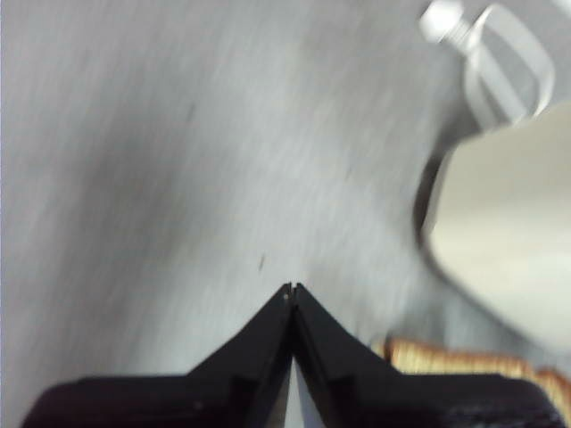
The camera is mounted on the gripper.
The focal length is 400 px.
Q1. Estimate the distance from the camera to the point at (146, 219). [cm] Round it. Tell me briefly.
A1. Roughly 26 cm from the viewpoint.

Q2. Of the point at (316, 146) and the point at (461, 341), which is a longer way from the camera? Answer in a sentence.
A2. The more distant is the point at (461, 341).

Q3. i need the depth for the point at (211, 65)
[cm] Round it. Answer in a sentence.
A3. It's 30 cm away.

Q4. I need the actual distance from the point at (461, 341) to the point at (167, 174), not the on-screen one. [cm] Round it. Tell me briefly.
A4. About 31 cm.

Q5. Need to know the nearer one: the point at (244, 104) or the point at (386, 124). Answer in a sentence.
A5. It looks like the point at (244, 104) is nearer.

